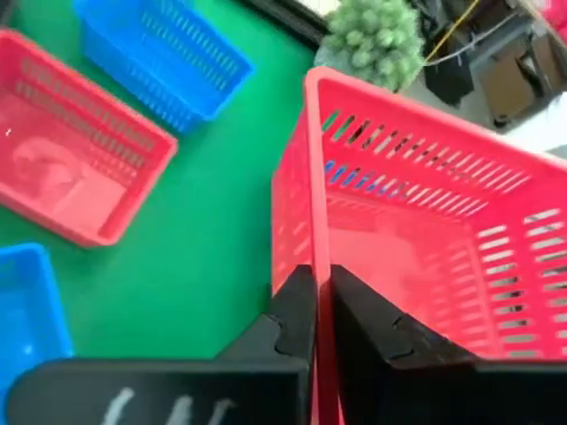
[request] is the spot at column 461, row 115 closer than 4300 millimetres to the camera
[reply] yes
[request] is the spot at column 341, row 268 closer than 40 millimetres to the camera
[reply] no
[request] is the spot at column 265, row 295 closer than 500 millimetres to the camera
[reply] yes
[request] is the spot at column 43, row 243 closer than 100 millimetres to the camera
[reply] no
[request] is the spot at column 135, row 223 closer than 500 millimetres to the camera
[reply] yes
